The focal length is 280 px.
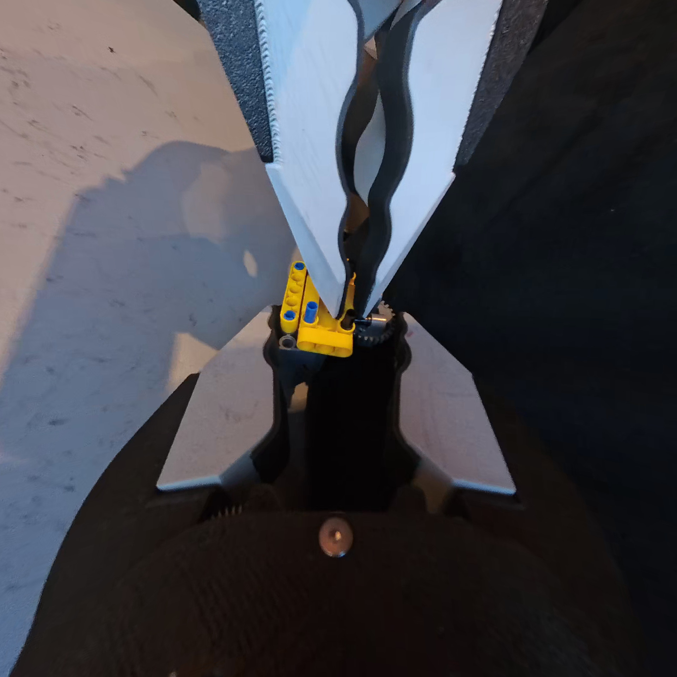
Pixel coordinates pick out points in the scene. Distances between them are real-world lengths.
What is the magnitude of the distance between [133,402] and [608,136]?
215 mm

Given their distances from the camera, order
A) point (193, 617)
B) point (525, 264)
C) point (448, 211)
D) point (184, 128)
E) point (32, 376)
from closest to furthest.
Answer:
point (193, 617) < point (32, 376) < point (525, 264) < point (448, 211) < point (184, 128)

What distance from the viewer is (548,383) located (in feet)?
0.328

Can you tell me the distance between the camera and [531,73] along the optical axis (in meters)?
0.147

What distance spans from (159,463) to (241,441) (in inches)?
0.71

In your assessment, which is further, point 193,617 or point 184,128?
point 184,128

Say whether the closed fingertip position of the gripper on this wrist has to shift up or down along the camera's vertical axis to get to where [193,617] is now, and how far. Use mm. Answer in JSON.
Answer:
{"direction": "down", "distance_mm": 55}

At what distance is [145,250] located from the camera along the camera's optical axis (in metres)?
0.142

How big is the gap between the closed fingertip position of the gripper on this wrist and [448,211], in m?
0.085

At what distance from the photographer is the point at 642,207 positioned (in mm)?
96

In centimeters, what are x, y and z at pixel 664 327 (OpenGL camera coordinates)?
(9.5, 0.3, -8.3)

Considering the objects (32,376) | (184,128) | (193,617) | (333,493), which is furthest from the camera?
(184,128)

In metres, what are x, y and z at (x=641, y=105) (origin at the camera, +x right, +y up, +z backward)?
(0.113, 0.087, -0.106)

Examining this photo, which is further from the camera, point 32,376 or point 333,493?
point 333,493

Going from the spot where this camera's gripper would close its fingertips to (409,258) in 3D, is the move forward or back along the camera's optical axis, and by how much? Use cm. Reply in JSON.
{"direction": "forward", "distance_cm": 2.0}

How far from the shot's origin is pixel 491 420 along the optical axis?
0.076 meters

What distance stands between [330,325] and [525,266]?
8.6cm

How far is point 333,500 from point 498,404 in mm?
97

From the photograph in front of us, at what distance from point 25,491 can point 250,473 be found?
0.261 ft

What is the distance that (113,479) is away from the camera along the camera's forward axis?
6.2 centimetres

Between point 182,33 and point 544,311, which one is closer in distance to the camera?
point 544,311

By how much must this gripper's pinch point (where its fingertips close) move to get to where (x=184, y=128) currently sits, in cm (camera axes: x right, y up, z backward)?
(-10.5, 12.8, -4.2)

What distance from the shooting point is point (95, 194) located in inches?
5.43

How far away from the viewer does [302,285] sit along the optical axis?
0.133 m

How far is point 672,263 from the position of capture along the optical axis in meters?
0.086

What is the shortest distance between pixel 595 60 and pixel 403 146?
0.114 metres

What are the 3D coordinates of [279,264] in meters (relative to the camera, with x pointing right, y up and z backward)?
(-0.041, 0.052, -0.198)
